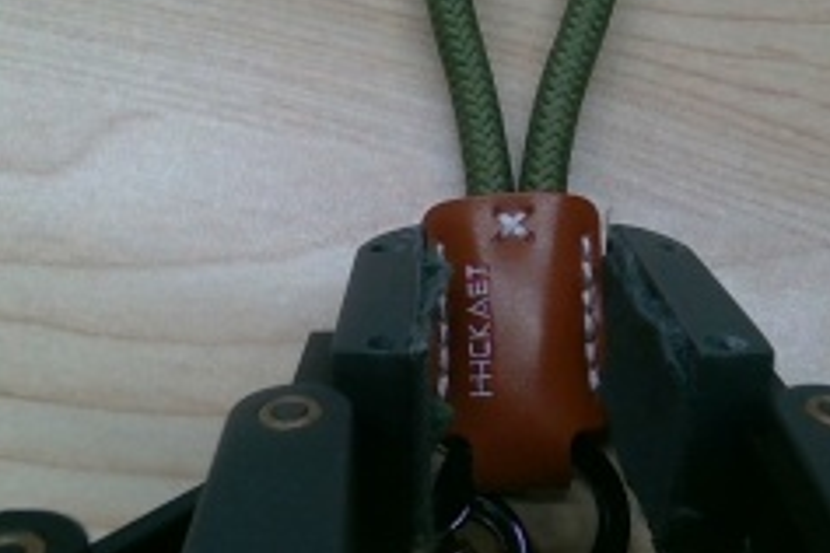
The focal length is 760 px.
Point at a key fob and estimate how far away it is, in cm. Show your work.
Location: (513, 341)
Edges: (514, 194), (514, 491)
Apparent size = 491 − 194 = 297 px
True size ≈ 3.4 cm
Distance = focal length × true size ÷ apparent size = 760 × 3.4 ÷ 297 = 8.7 cm
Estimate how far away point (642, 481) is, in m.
0.081
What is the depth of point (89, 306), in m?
0.115
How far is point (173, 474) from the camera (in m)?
0.109
